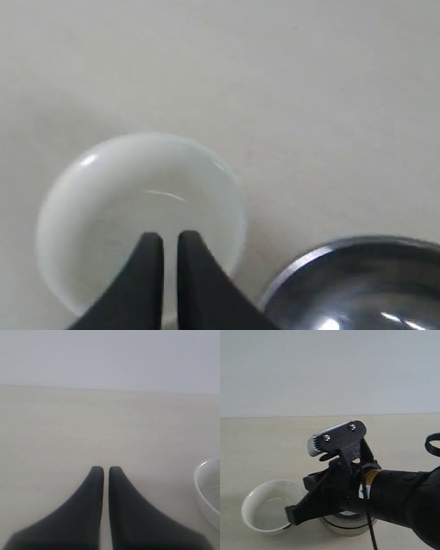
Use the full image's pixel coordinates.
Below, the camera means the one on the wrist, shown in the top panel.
gap between jaw tips and the white bowl at (131,204)? Round it. Answer: 0.20 m
